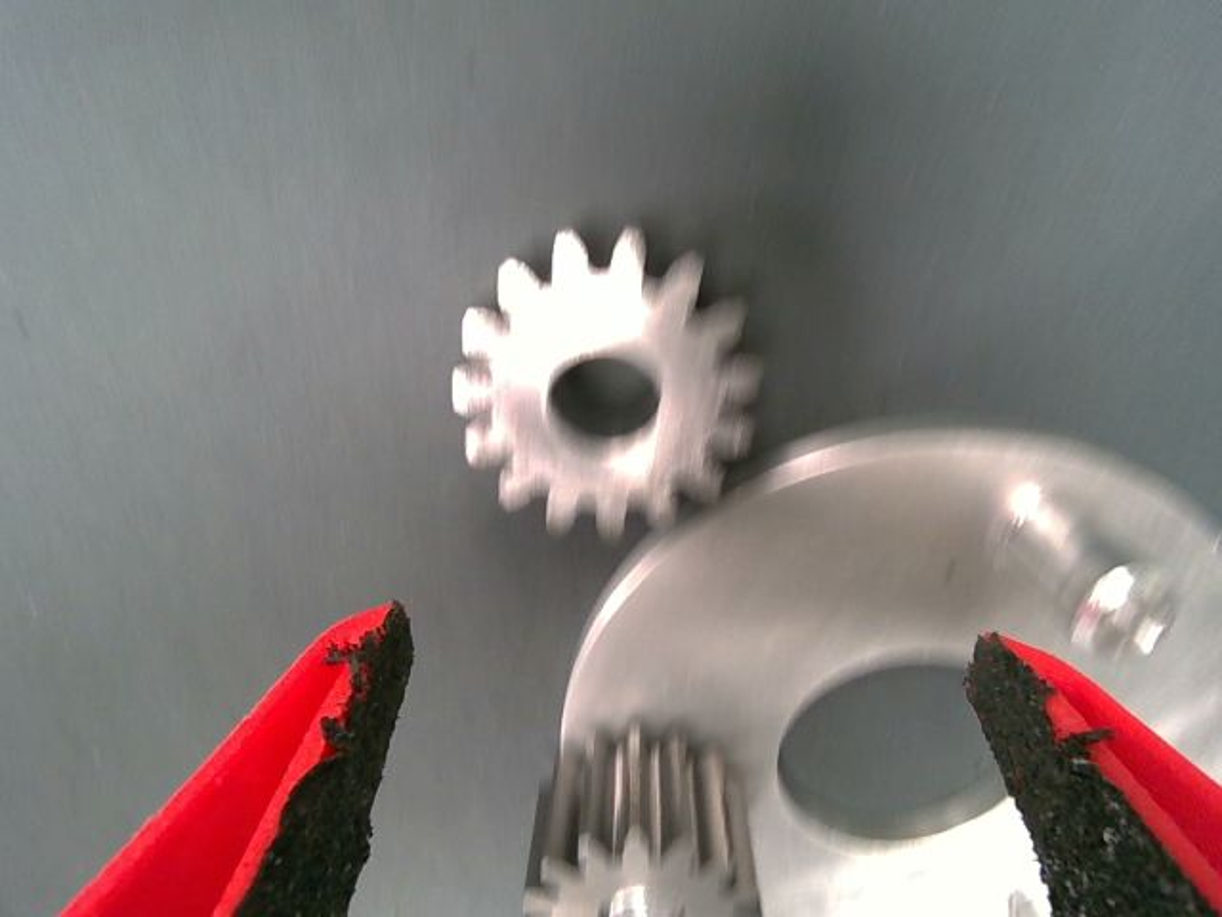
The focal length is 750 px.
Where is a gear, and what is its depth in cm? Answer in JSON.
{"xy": [642, 816], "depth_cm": 12.6}
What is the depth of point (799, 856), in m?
0.158
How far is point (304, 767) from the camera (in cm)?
6.7
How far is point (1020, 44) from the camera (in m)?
0.103
